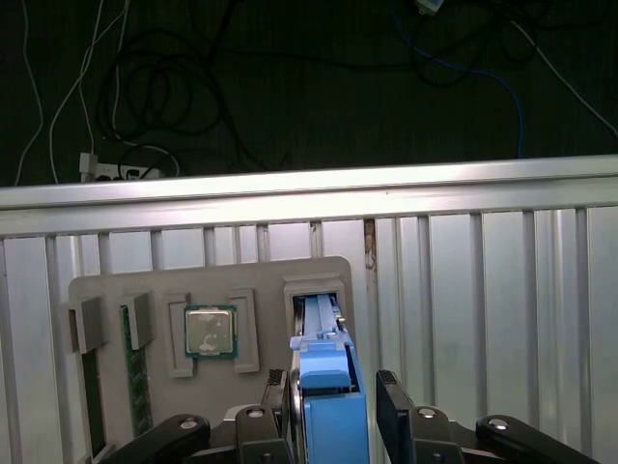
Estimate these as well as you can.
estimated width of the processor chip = 3.5 cm
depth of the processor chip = 26.5 cm
